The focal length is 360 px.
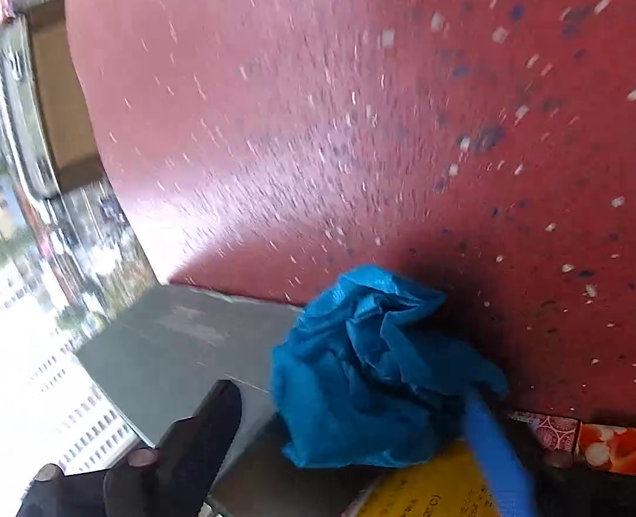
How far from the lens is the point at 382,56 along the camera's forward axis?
8.9 cm

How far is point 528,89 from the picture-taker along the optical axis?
70mm

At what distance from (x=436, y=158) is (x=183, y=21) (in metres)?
0.124

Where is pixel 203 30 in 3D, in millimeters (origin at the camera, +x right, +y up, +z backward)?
(-49, 95, -123)

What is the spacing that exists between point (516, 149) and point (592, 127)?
0.87 inches

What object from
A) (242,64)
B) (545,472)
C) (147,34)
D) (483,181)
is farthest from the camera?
(147,34)

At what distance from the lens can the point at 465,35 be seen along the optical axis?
0.073 meters

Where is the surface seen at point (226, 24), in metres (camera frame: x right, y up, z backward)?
(-0.037, 0.090, -0.115)

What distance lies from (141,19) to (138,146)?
8.0 centimetres

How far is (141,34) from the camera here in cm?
14.9

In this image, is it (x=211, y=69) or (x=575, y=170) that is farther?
(x=211, y=69)

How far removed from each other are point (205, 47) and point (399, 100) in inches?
3.47

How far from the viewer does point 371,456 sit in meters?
0.095

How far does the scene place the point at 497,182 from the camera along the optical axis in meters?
0.089

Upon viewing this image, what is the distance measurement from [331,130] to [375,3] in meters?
0.044

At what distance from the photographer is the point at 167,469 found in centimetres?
6.9

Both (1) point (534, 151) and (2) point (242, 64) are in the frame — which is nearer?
(1) point (534, 151)

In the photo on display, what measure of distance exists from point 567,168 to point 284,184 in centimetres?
10.0

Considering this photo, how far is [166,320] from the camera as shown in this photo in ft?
0.685

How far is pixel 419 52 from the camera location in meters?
0.082

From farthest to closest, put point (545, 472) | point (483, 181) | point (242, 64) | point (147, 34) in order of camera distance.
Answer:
point (147, 34)
point (242, 64)
point (483, 181)
point (545, 472)

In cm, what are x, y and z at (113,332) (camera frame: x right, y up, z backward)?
(-14.3, -4.7, -21.9)

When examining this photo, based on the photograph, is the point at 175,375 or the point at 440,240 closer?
the point at 440,240
